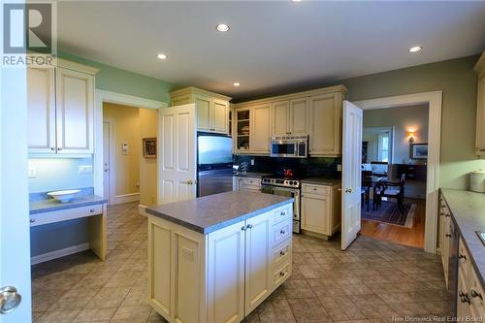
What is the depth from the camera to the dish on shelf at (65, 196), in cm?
252.9
